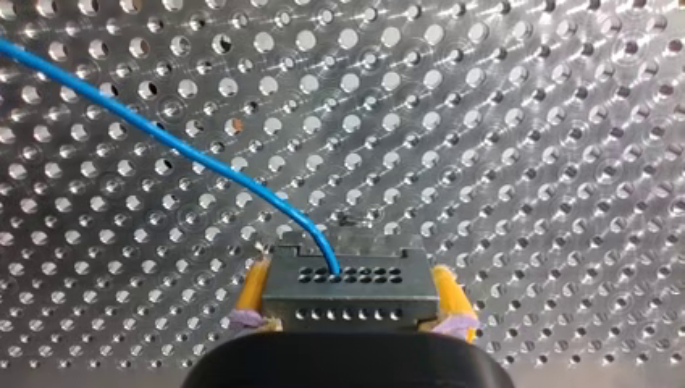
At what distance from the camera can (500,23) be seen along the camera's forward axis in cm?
21.9

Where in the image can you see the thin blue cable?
(163, 133)

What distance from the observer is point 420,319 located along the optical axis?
12.9 cm

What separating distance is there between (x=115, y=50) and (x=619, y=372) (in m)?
0.329

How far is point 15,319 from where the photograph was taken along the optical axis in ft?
0.964

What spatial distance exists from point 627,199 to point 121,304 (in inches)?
11.19

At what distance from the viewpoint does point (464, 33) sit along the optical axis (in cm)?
22.1

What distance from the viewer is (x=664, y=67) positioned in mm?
223

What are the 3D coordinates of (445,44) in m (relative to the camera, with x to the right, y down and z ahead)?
(0.046, -0.075, 0.223)

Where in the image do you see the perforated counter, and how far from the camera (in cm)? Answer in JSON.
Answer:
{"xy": [524, 146], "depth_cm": 24.1}

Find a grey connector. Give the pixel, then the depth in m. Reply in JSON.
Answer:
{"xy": [351, 298], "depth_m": 0.128}

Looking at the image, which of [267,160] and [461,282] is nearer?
[267,160]

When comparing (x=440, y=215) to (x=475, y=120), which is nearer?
(x=475, y=120)

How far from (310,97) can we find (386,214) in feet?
0.237

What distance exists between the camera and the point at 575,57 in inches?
8.80

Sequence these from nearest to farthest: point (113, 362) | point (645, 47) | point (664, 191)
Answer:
point (645, 47)
point (664, 191)
point (113, 362)

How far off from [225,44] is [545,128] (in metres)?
0.158

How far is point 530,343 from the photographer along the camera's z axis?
0.951 feet

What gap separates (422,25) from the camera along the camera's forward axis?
0.221 metres

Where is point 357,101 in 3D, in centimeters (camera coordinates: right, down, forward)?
(0.6, -5.1, 23.5)
